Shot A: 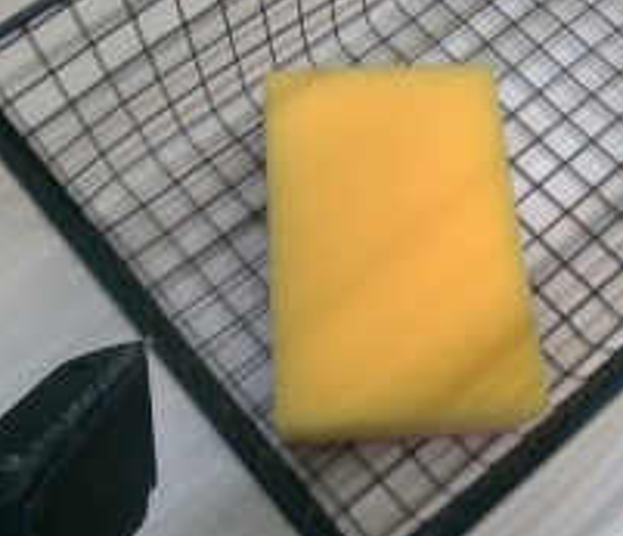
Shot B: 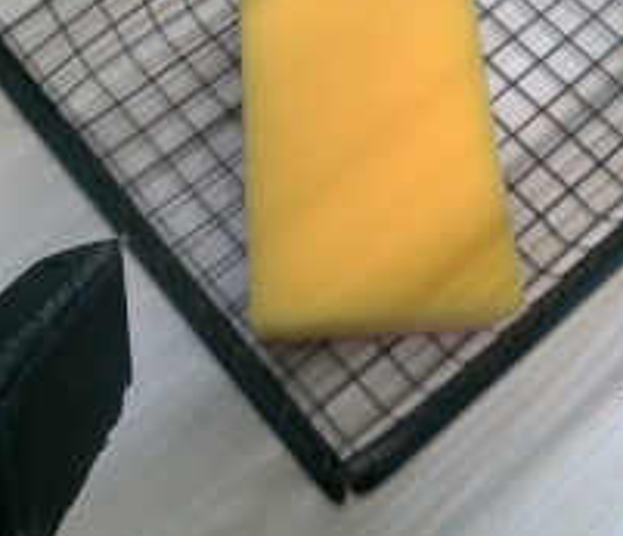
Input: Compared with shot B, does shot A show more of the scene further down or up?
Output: up
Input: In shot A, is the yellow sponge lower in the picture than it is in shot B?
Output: yes
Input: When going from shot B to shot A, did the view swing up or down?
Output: up
